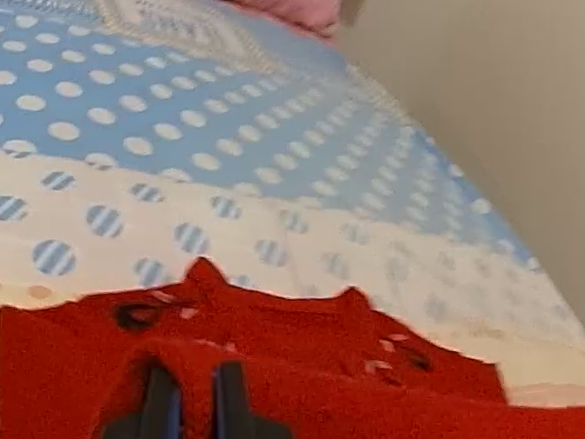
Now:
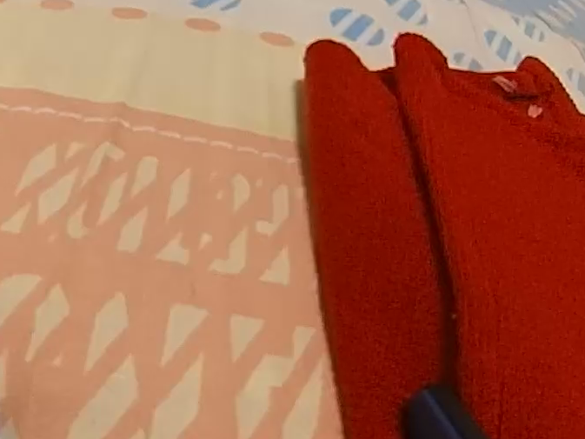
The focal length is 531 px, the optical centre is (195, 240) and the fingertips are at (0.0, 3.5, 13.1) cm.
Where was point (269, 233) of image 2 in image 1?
out of view
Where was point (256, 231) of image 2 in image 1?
out of view
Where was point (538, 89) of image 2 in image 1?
[198, 291]
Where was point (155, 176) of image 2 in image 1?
out of view
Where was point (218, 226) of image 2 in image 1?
out of view
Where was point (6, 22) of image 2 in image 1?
out of view
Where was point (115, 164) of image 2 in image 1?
out of view
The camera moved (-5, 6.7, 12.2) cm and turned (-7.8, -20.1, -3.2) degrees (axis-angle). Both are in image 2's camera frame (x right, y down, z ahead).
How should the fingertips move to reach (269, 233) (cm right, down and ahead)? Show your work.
Same point in image 1: out of view, so can't triangulate
Estimated depth ≈ 15.1 cm
Right of the camera = (x − centre x) × depth / focal length = (269 − 195) × 15.1 / 531 = 2.1 cm
Down from the camera = (y − centre y) × depth / focal length = (233 − 240) × 15.1 / 531 = -0.2 cm
Offset = (right, down, depth) − fingertips = (2.1, -0.2, 15.1) − (0.0, 3.5, 13.1) = (2.1, -3.7, 2.0) cm
Would the fingertips close on that exact spot? no
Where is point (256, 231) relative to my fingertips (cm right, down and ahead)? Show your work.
Same point in image 1: out of view, so can't triangulate
Estimated depth ≈ 15.0 cm
Right of the camera = (x − centre x) × depth / focal length = (256 − 195) × 15.0 / 531 = 1.7 cm
Down from the camera = (y − centre y) × depth / focal length = (231 − 240) × 15.0 / 531 = -0.3 cm
Offset = (right, down, depth) − fingertips = (1.7, -0.3, 15.0) − (0.0, 3.5, 13.1) = (1.7, -3.8, 1.9) cm
Would the fingertips close on that exact spot? no
